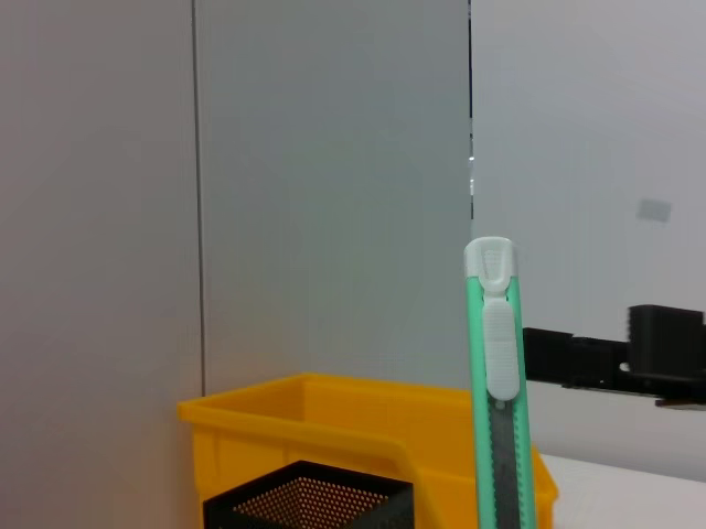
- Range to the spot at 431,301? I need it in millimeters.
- 723 millimeters
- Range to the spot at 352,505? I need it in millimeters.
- 340 millimeters
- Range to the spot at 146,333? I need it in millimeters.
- 454 millimeters
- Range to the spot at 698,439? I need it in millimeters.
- 662 millimeters
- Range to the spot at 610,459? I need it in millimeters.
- 709 millimeters
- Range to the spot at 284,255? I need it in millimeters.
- 553 millimeters
